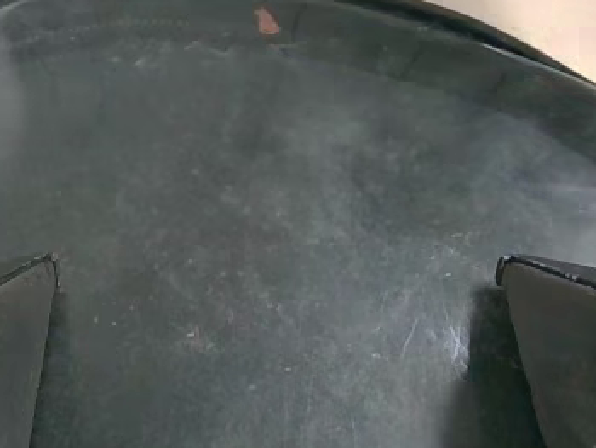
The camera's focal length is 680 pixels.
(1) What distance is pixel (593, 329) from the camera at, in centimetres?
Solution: 8.3 cm, roughly.
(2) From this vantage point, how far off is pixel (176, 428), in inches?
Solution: Close to 3.7 in.
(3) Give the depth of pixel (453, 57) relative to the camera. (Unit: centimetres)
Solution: The depth is 13.7 cm.
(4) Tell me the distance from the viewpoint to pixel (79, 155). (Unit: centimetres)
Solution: Somewhere near 12.1 cm.
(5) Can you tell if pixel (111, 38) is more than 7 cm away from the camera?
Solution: Yes
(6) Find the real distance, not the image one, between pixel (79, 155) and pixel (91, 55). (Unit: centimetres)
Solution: I'd say 2.5 cm.
